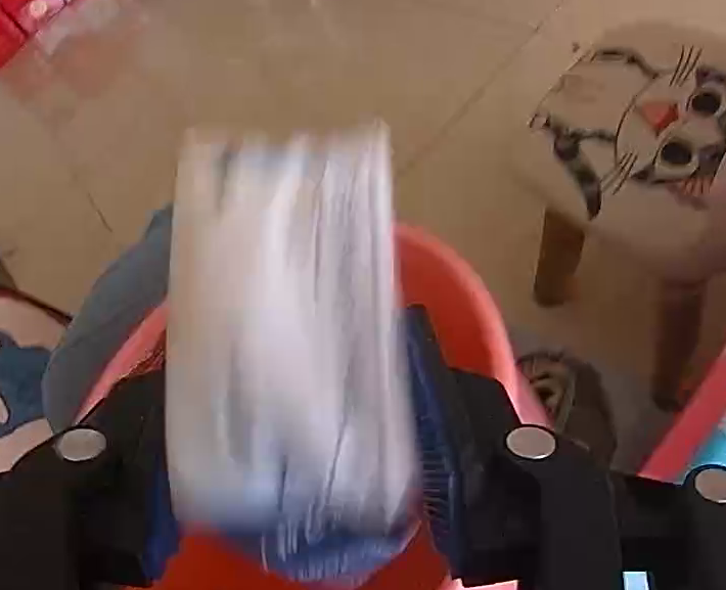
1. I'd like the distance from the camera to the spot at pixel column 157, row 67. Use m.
1.601 meters
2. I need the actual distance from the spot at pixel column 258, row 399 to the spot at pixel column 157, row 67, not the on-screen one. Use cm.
173.2 centimeters
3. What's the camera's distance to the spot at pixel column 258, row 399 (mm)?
89 millimeters
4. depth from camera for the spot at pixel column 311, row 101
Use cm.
119.9 centimeters
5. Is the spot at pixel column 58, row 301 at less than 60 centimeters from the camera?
no
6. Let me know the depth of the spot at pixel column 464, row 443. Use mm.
85 millimeters
